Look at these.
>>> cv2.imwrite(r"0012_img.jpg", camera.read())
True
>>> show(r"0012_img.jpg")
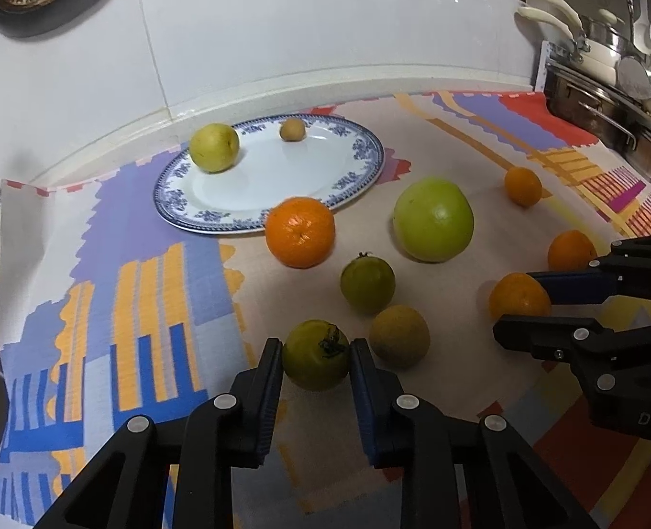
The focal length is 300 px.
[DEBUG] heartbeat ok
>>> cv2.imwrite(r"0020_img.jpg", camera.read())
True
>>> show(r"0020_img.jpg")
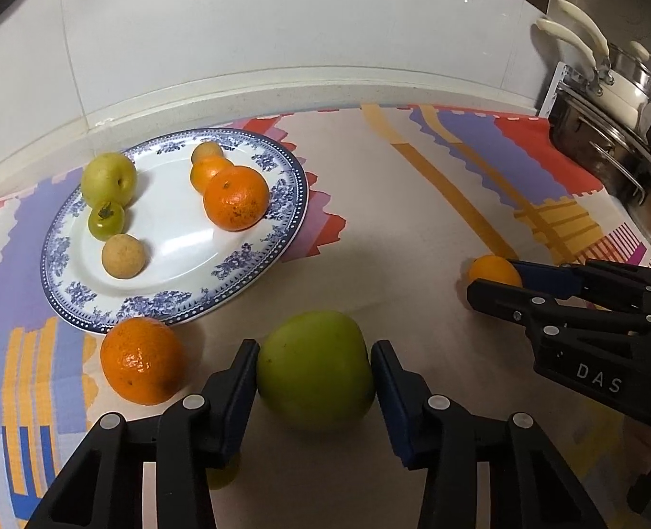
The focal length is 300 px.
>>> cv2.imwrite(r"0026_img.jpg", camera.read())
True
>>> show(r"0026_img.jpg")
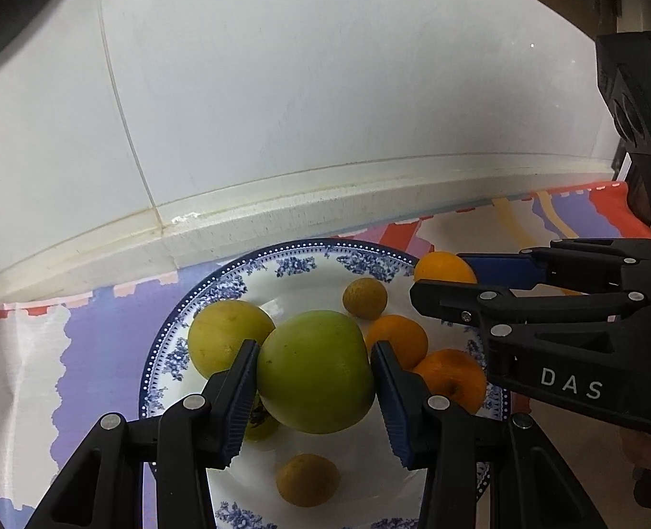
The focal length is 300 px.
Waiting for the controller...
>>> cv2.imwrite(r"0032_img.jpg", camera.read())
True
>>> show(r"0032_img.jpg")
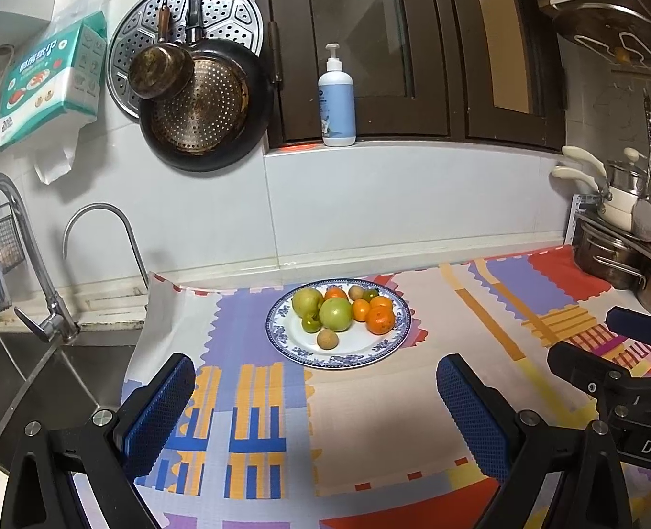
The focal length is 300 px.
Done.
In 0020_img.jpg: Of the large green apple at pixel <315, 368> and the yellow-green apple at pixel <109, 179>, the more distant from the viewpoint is the yellow-green apple.
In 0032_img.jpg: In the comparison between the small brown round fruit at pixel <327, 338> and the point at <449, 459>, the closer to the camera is the point at <449, 459>.
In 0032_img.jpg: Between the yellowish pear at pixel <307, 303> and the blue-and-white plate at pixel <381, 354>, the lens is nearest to the blue-and-white plate.
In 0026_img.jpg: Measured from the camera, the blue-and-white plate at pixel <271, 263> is 21.5 cm away.
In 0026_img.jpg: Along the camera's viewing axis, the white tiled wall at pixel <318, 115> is 18.7 cm out.
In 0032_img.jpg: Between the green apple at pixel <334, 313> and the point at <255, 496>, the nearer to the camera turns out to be the point at <255, 496>.
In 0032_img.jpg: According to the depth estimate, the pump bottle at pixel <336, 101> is 42.8 cm from the camera.
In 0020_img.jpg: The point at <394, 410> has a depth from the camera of 7.8 cm.
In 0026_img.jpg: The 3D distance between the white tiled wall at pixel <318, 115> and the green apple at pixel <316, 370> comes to 16.9 cm.
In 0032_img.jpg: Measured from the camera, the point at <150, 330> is 39.9 cm away.
